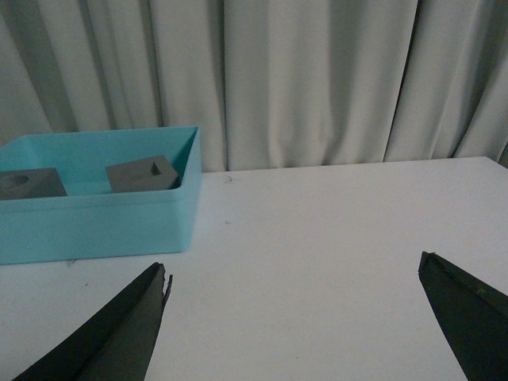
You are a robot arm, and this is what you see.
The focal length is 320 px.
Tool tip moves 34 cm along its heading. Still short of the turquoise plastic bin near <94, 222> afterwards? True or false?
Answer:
false
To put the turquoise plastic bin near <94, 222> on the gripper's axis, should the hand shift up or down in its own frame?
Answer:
down
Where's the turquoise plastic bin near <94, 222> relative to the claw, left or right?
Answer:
left
